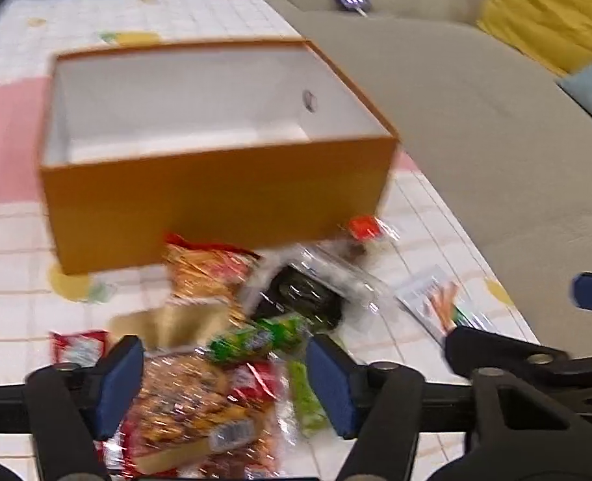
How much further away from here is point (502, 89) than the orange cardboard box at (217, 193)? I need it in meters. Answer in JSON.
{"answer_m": 0.483}

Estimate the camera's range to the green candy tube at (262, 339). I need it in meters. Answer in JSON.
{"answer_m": 0.331}

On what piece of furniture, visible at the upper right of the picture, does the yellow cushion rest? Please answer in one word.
Sofa

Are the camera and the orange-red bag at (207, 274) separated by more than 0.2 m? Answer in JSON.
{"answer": true}

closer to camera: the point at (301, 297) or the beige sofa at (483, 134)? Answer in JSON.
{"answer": "point at (301, 297)"}

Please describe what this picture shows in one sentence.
A robotic gripper is positioned over an assortment of packaged snacks lying on a checked cloth, with an open, empty box behind them and a beige sofa to the right.

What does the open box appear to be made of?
The open box appears to be made of cardboard.

